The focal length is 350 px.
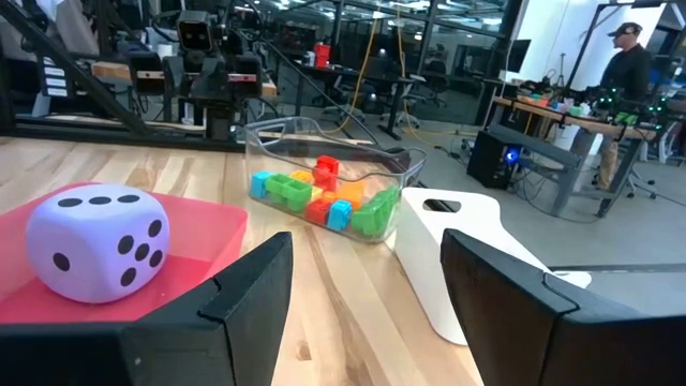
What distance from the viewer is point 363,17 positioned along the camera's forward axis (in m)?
4.341

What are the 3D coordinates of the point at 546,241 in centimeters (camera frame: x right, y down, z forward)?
(148.4, 36.9, 251.1)

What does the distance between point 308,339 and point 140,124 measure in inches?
22.01

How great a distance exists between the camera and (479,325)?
8.3 cm

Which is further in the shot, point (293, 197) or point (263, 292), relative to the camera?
point (293, 197)

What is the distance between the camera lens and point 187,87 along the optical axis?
0.491m

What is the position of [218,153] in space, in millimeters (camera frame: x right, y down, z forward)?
(-243, -73, 694)

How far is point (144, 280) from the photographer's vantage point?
0.322 metres

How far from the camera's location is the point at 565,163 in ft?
9.520

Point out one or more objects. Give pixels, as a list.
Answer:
- clear tub (407,165)
- person (627,64)

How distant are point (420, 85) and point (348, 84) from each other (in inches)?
44.03

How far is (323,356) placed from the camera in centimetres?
29.7

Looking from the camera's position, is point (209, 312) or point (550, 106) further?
point (550, 106)

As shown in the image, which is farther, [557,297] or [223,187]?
[223,187]

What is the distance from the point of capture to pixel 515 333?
70mm

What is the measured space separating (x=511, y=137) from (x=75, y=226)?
3.592 metres

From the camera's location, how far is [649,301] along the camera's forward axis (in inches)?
78.84

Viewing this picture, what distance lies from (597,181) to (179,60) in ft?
12.166
